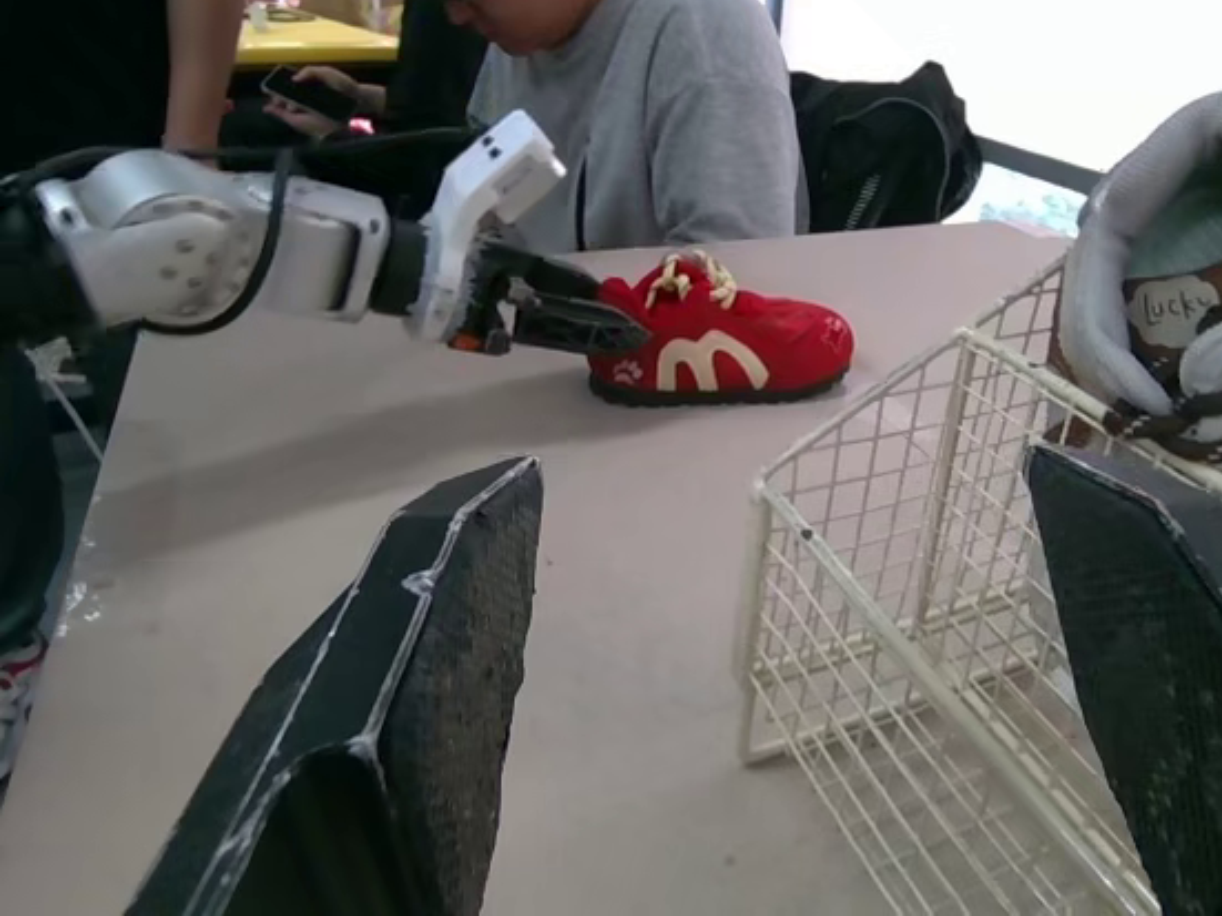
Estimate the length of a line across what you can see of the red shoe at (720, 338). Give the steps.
Actual size: about 7.6 cm
Edge pixels: (720, 267), (720, 402)
Size in the image = 402 - 267 = 135 px
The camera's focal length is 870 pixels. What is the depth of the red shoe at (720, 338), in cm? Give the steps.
Distance = focal length * actual size / size in the image = 870 * 7.6 / 135 = 49.0 cm
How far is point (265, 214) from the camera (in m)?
0.369
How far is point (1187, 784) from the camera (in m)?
0.070
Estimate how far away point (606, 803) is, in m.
0.266
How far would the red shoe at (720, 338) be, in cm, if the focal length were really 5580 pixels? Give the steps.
Distance = focal length * actual size / size in the image = 5580 * 7.6 / 135 = 314.1 cm
